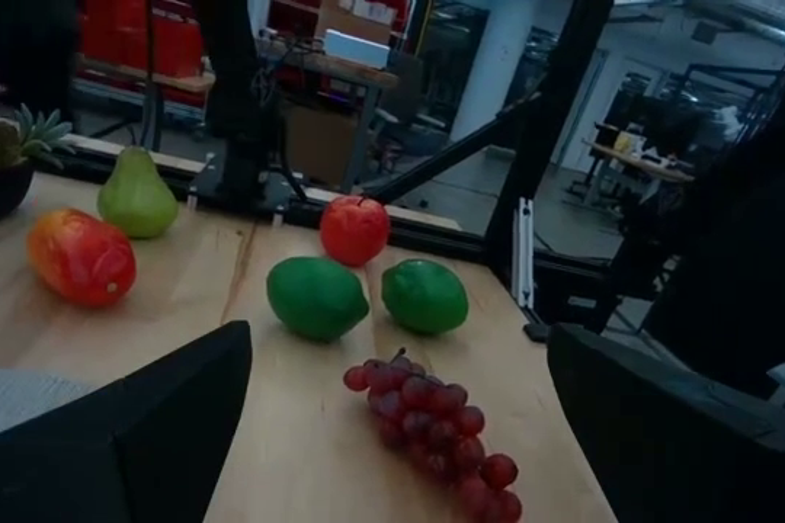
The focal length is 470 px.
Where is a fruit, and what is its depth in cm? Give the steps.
Position in the image: (80, 253)
Opposite edges: (56, 292), (105, 223)
Apparent span = sqrt((105 - 56)**2 + (292 - 223)**2) = 85 px
True span ~ 6.3 cm
Depth = focal length * true span / apparent span = 470 * 6.3 / 85 = 34.8 cm
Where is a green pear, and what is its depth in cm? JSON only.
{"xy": [138, 208], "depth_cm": 46.1}
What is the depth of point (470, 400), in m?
0.39
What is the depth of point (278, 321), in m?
0.41
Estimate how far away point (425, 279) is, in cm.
44.5
